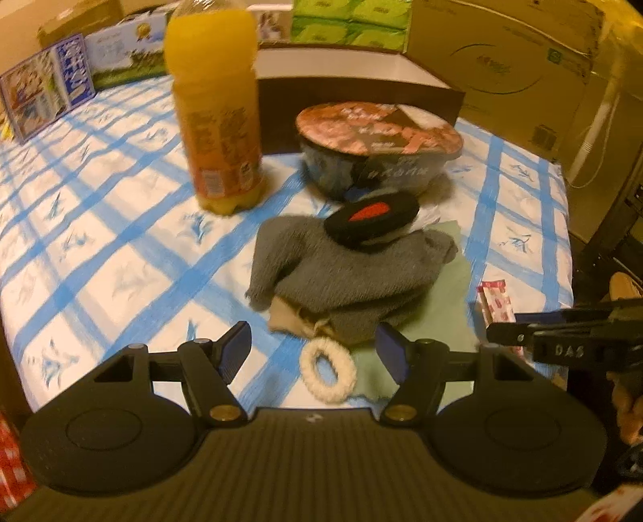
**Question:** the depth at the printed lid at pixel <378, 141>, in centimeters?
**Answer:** It's about 28.9 cm away.

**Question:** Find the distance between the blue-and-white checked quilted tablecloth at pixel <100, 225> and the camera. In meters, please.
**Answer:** I'd estimate 0.304 m.

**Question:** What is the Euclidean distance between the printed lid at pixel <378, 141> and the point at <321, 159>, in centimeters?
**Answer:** They're about 6.2 cm apart.

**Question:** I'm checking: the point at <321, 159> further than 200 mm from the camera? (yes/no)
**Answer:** yes

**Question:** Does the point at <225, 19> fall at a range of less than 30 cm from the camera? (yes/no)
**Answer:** yes

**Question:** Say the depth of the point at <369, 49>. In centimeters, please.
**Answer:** Estimated at 50.8 cm.

